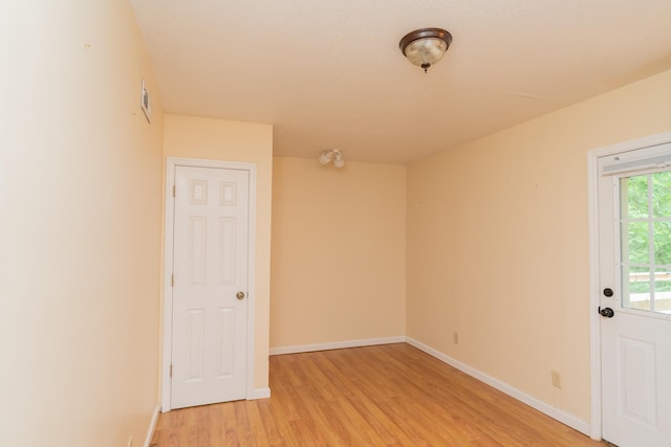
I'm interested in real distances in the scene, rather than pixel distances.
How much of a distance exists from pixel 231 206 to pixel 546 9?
2.62 meters

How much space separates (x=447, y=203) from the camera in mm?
4207

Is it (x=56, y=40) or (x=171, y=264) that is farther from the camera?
(x=171, y=264)

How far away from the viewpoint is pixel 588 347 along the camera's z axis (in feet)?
8.57

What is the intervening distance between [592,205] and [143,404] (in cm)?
344

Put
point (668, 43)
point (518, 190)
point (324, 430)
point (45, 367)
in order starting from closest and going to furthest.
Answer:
point (45, 367), point (668, 43), point (324, 430), point (518, 190)

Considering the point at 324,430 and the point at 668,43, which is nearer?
the point at 668,43

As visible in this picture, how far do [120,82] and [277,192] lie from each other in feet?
9.81

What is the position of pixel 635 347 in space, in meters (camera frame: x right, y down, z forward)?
(2.02, 0.83, 2.36)

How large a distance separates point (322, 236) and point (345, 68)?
2763 mm

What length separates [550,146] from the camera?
9.59 ft

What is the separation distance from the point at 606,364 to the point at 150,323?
331cm

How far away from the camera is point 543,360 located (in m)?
2.95

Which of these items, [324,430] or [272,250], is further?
[272,250]

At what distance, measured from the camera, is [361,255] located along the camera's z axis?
4879 mm

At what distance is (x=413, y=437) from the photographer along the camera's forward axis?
2.55 meters

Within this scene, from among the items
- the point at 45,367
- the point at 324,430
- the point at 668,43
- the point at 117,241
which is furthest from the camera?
the point at 324,430

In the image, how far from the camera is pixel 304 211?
4.62 m

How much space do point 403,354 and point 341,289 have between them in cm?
114

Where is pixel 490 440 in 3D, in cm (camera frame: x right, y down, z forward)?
(111, 156, 251)

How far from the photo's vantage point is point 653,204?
2.31 meters

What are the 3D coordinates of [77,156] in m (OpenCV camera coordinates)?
(-0.80, -0.21, 1.09)

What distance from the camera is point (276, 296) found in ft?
14.6
